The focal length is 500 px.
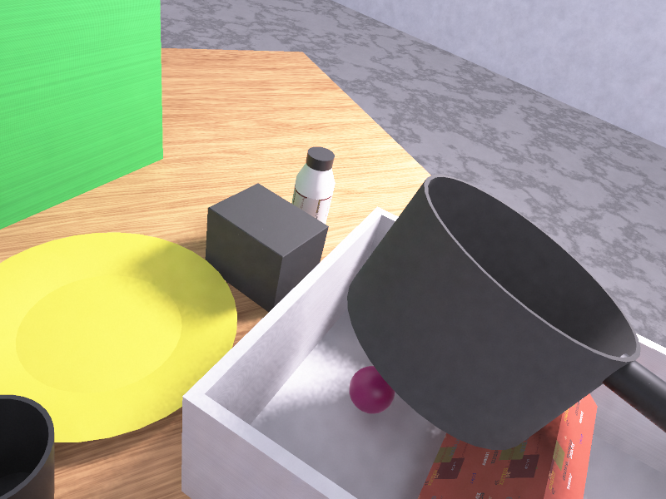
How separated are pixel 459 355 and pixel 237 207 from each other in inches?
11.52

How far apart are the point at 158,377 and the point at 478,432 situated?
0.859 ft

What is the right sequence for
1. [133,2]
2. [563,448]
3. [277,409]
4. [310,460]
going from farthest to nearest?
[133,2] → [277,409] → [310,460] → [563,448]

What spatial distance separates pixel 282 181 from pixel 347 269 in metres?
0.282

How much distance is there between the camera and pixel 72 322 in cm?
44.7

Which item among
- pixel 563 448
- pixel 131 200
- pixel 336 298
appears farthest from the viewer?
pixel 131 200

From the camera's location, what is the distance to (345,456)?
403 mm

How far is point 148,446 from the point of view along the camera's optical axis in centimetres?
38.1

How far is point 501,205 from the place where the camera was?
400 millimetres

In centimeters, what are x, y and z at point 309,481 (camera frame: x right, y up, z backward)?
(-1.2, -12.2, -26.3)

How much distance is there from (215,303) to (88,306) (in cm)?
11.4

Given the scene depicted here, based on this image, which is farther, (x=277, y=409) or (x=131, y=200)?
(x=131, y=200)

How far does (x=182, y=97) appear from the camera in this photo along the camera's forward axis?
827 millimetres

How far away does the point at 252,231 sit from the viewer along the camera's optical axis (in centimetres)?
47.4

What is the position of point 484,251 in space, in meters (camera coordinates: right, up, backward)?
(0.127, -0.002, -0.420)

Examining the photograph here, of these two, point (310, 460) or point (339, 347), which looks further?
point (339, 347)

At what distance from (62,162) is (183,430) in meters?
0.375

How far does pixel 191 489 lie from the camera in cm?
35.0

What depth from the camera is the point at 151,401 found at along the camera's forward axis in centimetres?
39.5

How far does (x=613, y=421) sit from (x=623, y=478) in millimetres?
48

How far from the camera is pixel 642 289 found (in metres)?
1.754

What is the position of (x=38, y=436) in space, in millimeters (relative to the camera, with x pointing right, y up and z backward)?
(-188, -120, -321)

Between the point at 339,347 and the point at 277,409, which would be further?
the point at 339,347
